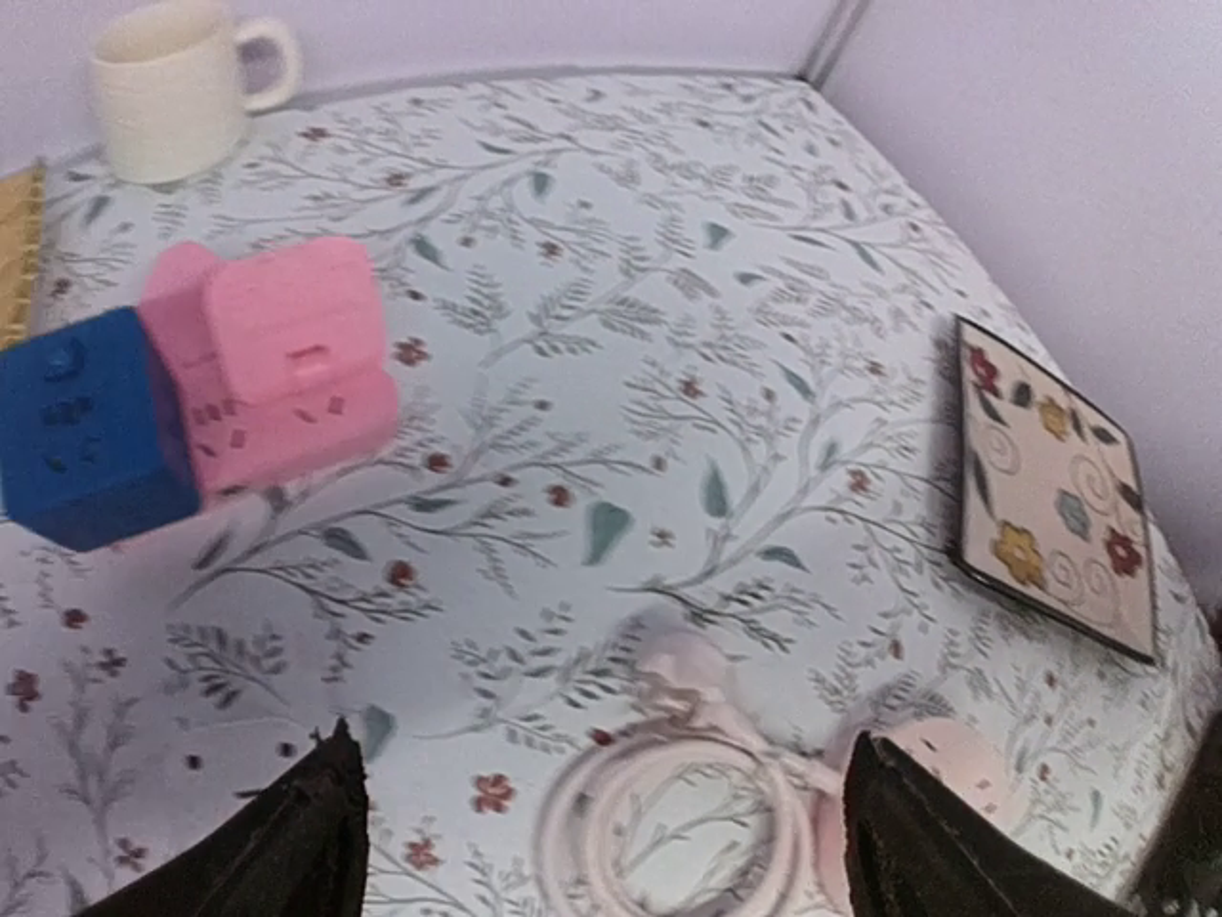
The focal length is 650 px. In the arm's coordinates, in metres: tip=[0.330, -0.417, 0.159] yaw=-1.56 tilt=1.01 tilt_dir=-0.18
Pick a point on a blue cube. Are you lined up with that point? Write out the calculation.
Blue cube: pixel (96, 463)
Where the gripper would land if lowered vertically: (492, 790)
Offset right in the image ≈ -0.137 m
Offset up in the image ≈ 0.071 m
Image right, in the arm's axes = (cos(yaw), sin(yaw)) = (cos(-1.56), sin(-1.56)) = (0.011, -1.000)
Image up, in the arm's axes = (-sin(yaw), cos(yaw)) = (1.000, 0.011)
Move = offset right * image right + offset up * image up = -0.137 * (0.011, -1.000) + 0.071 * (1.000, 0.011) = (0.069, 0.138) m
New position = tip + move = (0.330, -0.417) + (0.069, 0.138) = (0.399, -0.279) m
Distance to move = sqrt(0.069^2 + 0.138^2) = 0.154 m
Lined up (within 0.02 m)? 0.154 >= 0.02, so no
